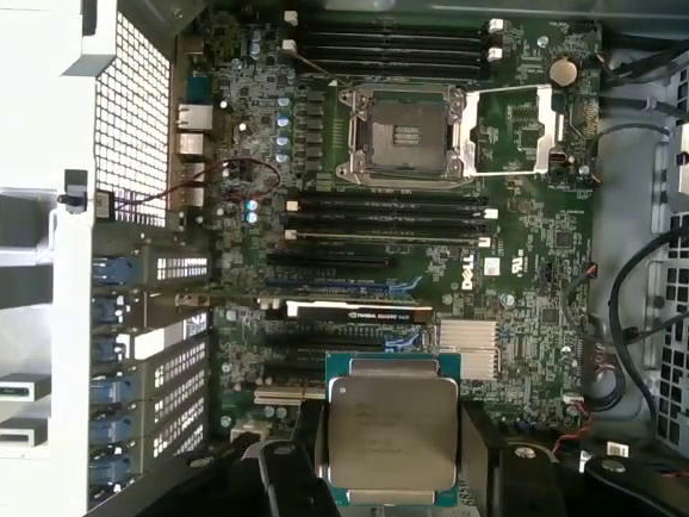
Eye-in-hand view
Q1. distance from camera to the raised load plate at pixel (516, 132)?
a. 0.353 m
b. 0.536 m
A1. a

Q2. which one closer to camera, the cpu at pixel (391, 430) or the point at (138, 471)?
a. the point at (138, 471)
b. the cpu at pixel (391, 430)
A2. b

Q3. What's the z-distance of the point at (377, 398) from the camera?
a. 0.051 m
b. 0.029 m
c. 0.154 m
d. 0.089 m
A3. c

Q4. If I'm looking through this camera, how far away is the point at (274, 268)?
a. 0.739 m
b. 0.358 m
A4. b

